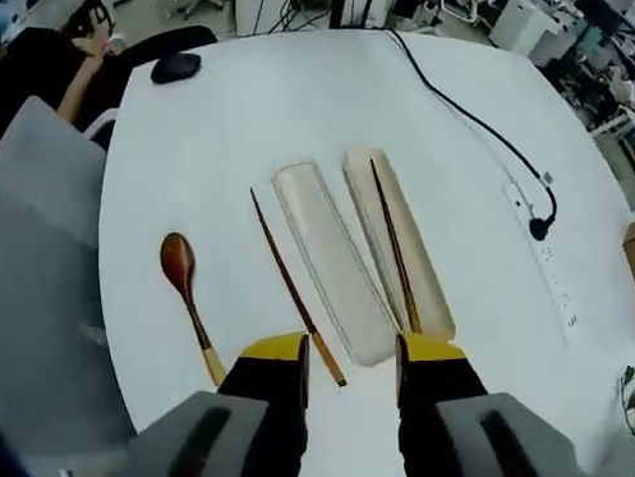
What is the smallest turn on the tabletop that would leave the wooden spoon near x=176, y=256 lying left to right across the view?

about 70°

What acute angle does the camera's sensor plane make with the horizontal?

about 21°

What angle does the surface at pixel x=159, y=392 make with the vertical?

about 90°

